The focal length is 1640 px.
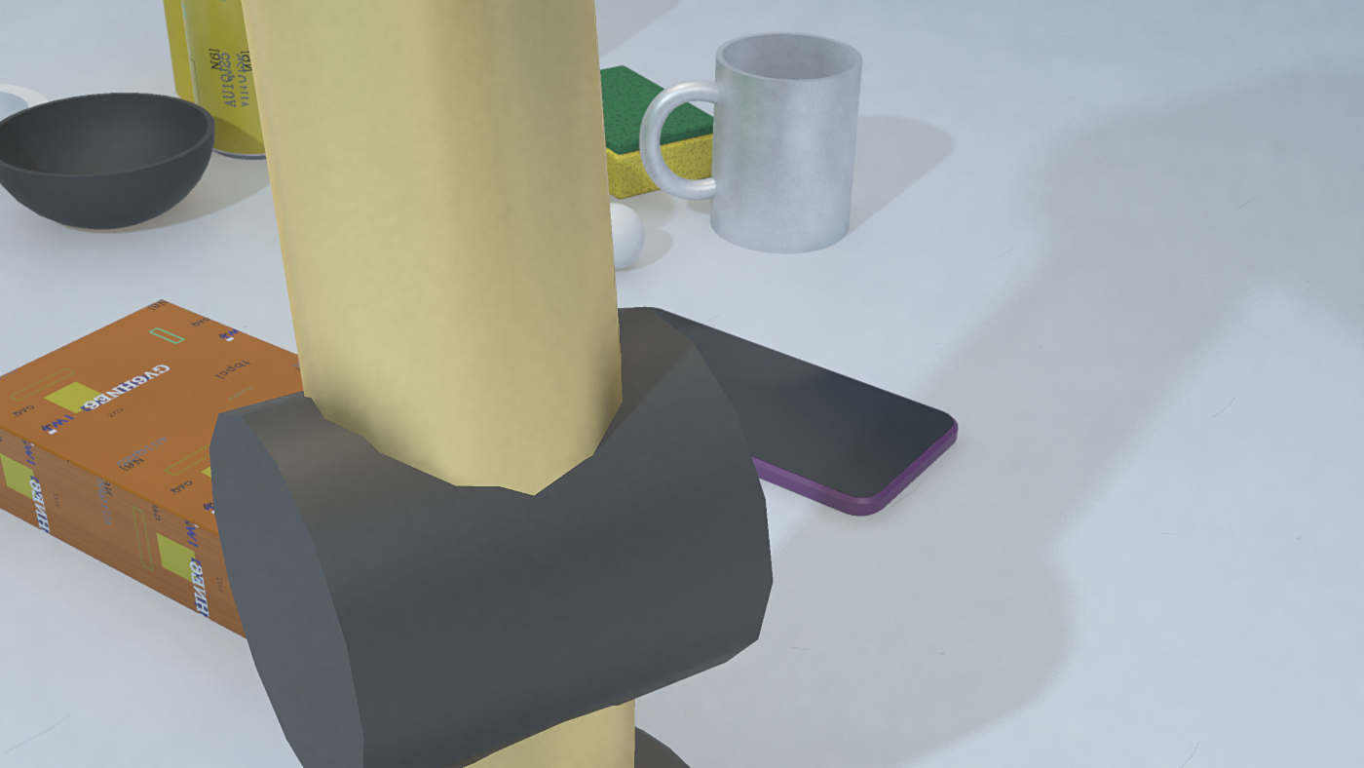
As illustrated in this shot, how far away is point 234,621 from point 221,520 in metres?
0.17

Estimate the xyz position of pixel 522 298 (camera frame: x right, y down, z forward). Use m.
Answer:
(-0.031, -0.016, 0.315)

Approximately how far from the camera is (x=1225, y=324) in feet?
2.42

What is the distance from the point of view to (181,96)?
0.94 meters

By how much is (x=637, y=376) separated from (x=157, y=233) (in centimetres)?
50.8

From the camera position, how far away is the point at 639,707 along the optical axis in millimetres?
513

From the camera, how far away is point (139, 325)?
633 mm

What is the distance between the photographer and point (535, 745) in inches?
14.15

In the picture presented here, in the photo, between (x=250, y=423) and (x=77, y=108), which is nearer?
(x=250, y=423)

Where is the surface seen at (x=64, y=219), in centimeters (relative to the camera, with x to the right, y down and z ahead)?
(-29.1, -7.7, 77.4)

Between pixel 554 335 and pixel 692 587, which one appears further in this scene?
pixel 692 587

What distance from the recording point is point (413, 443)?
1.061ft

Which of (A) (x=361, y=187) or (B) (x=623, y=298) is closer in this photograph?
(A) (x=361, y=187)

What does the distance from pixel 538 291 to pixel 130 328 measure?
14.31 inches

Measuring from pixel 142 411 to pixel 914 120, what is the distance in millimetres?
513

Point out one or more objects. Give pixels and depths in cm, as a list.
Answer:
- mug (771, 140): 76.2 cm

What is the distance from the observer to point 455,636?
0.32 m

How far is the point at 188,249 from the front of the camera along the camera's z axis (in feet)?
2.56
